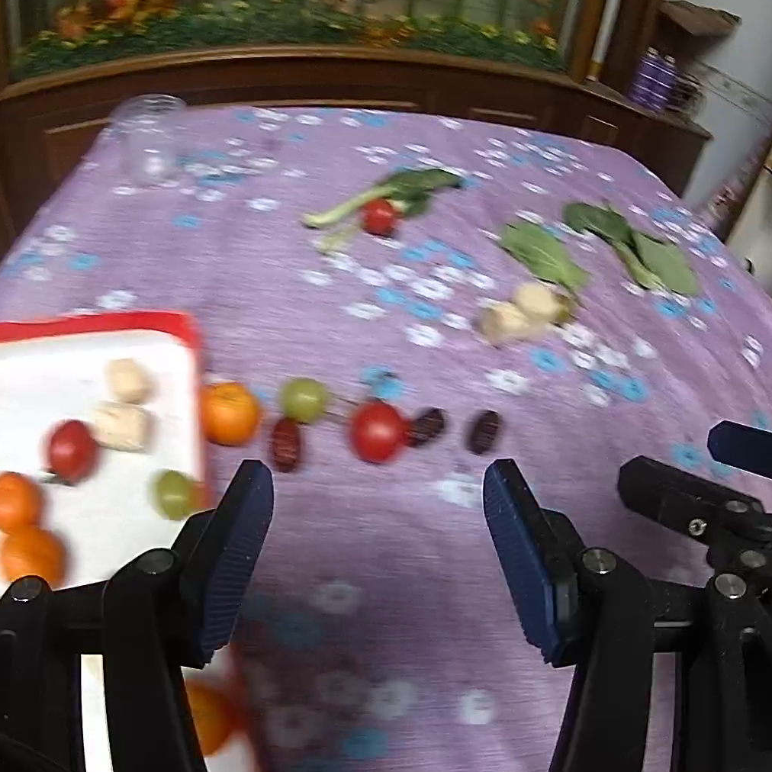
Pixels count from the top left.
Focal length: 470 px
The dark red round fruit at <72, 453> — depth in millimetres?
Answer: 201 millimetres.
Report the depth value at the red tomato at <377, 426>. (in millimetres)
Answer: 247 millimetres.
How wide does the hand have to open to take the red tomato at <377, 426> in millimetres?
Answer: 31 millimetres.
